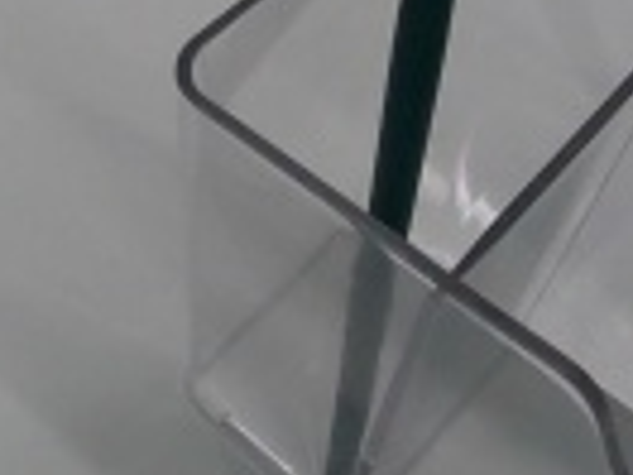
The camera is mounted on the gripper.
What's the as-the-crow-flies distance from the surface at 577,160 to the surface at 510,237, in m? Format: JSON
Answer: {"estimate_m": 0.014}
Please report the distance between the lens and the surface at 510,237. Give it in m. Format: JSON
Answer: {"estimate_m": 0.135}
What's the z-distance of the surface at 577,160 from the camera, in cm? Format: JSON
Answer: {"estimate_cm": 13.9}
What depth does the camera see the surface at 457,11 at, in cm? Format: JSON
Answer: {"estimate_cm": 17.8}
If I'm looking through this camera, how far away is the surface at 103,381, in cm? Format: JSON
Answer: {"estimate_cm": 21.6}
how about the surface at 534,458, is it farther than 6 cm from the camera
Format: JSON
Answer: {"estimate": true}
